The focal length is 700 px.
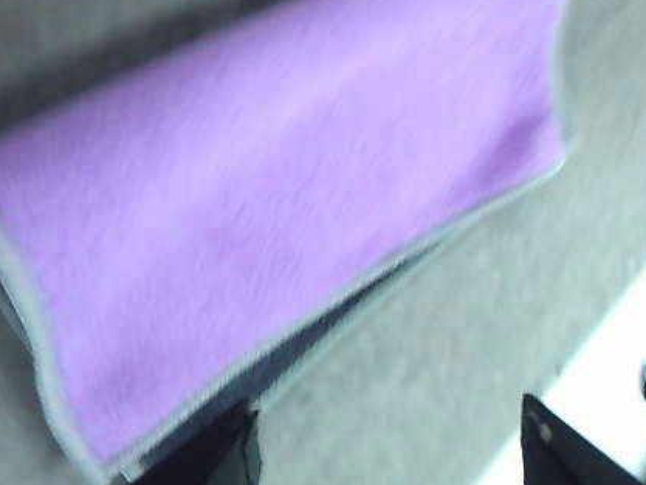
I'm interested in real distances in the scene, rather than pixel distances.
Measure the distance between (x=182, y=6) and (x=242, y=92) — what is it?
0.102ft

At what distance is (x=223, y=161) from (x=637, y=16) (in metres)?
0.302

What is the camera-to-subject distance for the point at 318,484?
29.6 cm

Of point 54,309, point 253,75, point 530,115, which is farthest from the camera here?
point 530,115

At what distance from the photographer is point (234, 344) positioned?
0.231 m

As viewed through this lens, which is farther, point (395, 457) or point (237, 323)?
point (395, 457)

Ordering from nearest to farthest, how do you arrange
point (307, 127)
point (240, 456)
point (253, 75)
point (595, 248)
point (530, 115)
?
point (240, 456), point (253, 75), point (307, 127), point (530, 115), point (595, 248)

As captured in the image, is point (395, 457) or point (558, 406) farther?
point (558, 406)

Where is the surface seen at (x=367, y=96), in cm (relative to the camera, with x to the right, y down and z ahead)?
(1.5, -5.0, 24.1)

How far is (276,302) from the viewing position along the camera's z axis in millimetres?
240

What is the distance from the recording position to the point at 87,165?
0.175 m

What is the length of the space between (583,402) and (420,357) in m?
0.196

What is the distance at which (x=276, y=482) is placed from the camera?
0.913 feet

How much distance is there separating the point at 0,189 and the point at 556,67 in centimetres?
27.7

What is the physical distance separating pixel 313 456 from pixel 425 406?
7.3 centimetres

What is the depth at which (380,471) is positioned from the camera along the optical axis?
32.5cm

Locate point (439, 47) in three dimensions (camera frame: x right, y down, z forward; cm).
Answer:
(4.3, -7.2, 25.7)

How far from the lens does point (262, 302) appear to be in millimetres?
236

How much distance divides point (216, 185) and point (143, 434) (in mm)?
77

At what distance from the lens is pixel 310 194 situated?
0.783ft

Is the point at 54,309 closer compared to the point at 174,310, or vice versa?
the point at 54,309

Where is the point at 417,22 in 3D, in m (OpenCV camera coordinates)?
(0.033, -0.076, 0.242)

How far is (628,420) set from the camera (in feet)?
1.724
